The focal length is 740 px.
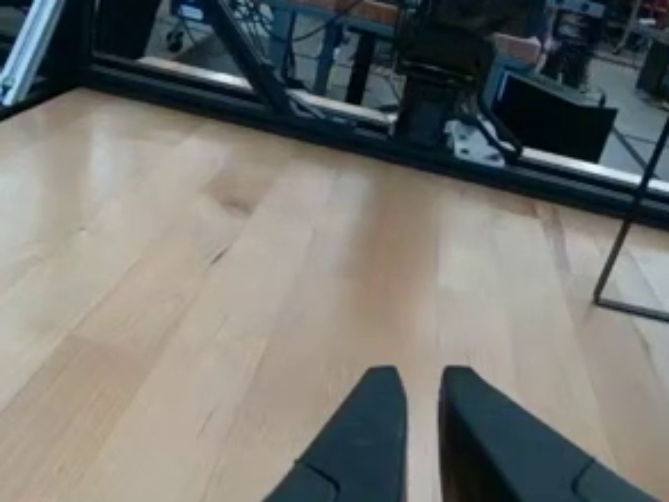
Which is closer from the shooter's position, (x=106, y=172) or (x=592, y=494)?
(x=592, y=494)

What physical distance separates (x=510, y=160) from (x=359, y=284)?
1.097ft

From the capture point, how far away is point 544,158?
2.620 ft

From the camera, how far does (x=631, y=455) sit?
0.38m

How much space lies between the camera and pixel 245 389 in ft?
1.19

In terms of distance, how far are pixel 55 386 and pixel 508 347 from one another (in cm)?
26.4

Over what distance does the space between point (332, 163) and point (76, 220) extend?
279 millimetres

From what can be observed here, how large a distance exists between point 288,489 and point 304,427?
284 mm

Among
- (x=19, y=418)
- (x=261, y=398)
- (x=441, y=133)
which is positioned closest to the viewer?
(x=19, y=418)

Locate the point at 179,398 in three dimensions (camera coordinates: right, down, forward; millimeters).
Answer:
(-73, 70, 345)

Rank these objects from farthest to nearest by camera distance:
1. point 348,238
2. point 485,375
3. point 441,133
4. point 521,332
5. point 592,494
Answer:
point 441,133 > point 348,238 > point 521,332 > point 485,375 > point 592,494

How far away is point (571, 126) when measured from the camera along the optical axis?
2996 mm

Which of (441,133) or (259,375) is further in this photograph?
(441,133)

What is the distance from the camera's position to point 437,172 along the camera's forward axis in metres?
0.74

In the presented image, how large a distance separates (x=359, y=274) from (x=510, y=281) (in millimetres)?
120

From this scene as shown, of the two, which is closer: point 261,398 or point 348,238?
point 261,398

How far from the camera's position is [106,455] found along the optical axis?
0.990ft

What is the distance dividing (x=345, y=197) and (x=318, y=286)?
172mm

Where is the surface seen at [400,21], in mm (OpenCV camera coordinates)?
(62, -213, 697)

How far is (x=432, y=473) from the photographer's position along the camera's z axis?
1.094 feet

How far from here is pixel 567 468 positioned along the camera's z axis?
71mm

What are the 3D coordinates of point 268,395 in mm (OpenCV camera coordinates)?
(-33, 72, 361)

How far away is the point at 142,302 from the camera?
41.5 centimetres
